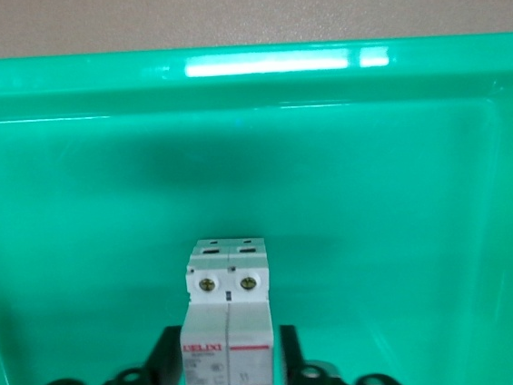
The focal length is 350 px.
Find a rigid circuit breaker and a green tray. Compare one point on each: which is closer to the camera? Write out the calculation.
Rigid circuit breaker: at (227, 330), depth ≈ 13.6 cm
Green tray: at (380, 160), depth ≈ 17.8 cm
Depths: 13.6 < 17.8
Closer to the camera: rigid circuit breaker
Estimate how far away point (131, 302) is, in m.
0.201
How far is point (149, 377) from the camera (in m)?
0.116
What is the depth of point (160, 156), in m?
0.177
